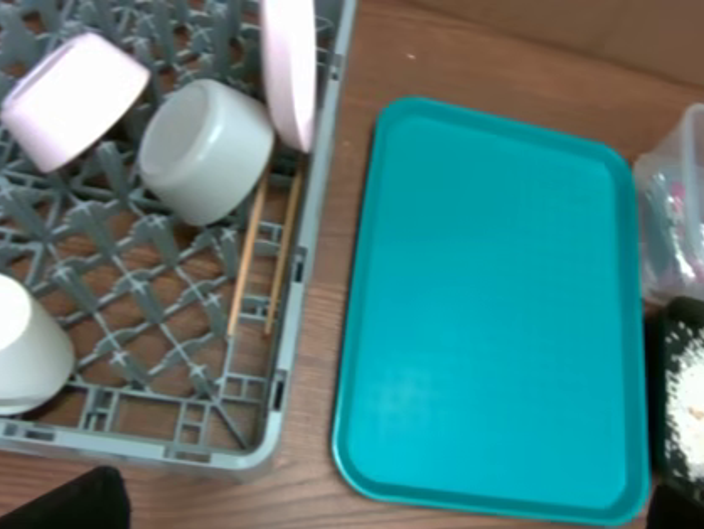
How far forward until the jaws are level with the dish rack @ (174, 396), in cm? Still 28.8 cm.
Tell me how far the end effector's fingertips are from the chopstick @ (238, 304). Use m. It measures 0.398 m.
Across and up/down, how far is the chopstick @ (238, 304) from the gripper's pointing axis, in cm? Shift 13.1 cm left and 13.4 cm down.
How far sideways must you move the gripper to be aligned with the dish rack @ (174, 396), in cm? That's 17.3 cm left.
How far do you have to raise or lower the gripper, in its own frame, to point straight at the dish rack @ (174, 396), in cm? You'd move 18.6 cm down.
